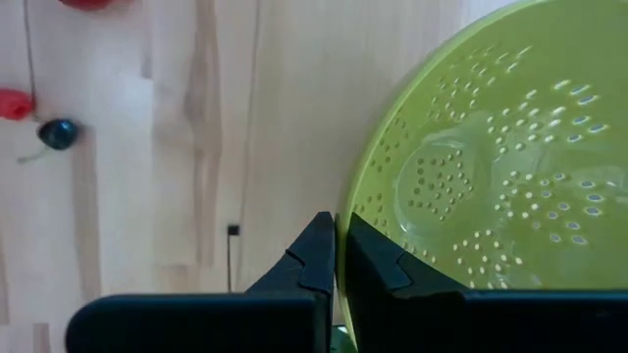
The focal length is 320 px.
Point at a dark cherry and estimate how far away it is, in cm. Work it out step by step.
Position in the image: (57, 132)
Edges: (46, 145), (71, 120)
Apparent span = sqrt((71 - 46)^2 + (145 - 120)^2) = 35 px
True span ≈ 2.6 cm
Distance = focal length * true span / apparent span = 320 * 2.6 / 35 = 23.8 cm
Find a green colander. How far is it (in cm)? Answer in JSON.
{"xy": [489, 186], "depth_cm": 15.2}
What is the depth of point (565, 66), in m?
0.124
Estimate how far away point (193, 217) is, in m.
0.301
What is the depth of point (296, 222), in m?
0.329
